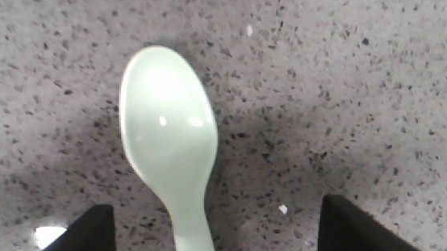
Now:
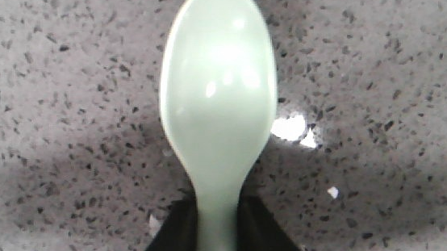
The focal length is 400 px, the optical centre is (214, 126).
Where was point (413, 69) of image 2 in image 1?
[339, 112]
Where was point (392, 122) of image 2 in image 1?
[326, 152]
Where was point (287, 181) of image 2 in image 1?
[247, 201]
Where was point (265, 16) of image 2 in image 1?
[230, 70]
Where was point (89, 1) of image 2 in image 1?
[91, 54]
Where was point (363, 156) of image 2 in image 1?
[305, 179]
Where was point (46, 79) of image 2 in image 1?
[50, 116]
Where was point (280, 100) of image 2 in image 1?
[240, 135]
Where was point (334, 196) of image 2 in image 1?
[284, 212]
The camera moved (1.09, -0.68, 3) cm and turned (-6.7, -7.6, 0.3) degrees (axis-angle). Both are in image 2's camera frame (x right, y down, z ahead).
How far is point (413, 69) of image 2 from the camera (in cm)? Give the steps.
Match in image 1: (339, 112)
Lens distortion: small
Corrected for the turn = (339, 112) rotated by (6.7, 7.6, -0.3) degrees = (402, 62)
Parallax in x = 402 − 413 = -11 px
Pixels from centre = 402 − 214 = 188 px
Depth = (focal length × move right − pixels from centre × move ahead) / parallax = (400 × 1.09 − 188 × 3) / (-11) = (436 − 564) / (-11) = -128 / (-11) = 11.6 cm
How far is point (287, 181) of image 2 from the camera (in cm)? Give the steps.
Match in image 1: (247, 201)
Lens distortion: small
Corrected for the turn = (247, 201) rotated by (6.7, 7.6, -0.3) degrees = (301, 154)
Parallax in y = 154 − 181 = -27 px
Pixels from centre = 154 − 126 = 28 px
Depth = (focal length × move down − pixels from centre × move ahead) / parallax = (400 × (-0.68) − 28 × 3) / (-27) = (-272 − 84) / (-27) = -356 / (-27) = 13.2 cm
